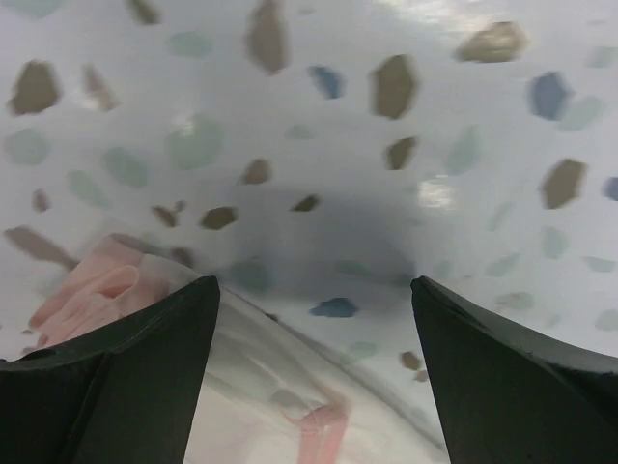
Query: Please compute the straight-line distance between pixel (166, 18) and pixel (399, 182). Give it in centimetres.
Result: ~8.7 centimeters
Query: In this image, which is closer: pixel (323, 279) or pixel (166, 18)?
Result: Pixel (166, 18)
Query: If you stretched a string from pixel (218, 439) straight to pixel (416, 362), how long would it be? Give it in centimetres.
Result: ~11.2 centimeters
